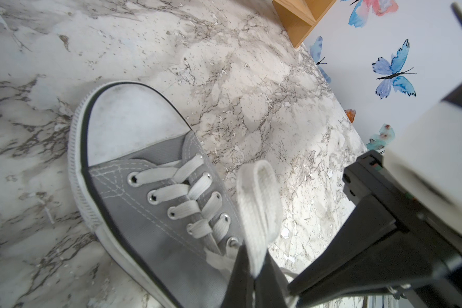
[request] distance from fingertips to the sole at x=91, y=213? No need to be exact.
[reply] 0.10 m
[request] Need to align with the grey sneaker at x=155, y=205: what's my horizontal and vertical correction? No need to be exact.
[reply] Left: 0.06 m, up: 0.01 m
